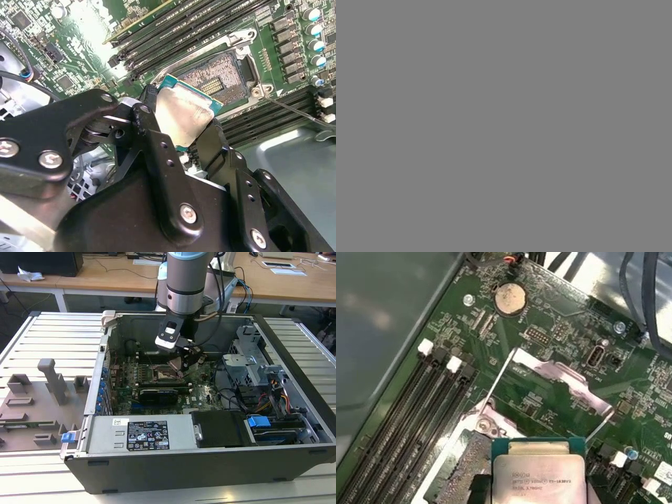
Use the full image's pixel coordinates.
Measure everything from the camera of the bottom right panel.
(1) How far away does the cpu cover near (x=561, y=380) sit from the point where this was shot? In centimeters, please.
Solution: Roughly 21.2cm from the viewpoint.
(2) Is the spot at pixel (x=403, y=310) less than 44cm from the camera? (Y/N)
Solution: Y.
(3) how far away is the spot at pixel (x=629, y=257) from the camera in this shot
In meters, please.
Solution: The camera is 0.223m from the spot at pixel (x=629, y=257).
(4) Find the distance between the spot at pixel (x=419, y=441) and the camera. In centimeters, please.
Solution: Maybe 21.7cm.
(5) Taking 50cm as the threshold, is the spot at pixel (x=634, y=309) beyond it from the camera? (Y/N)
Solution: N.
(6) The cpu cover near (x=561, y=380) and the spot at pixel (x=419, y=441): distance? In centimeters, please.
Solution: Best guess: 10.0cm.
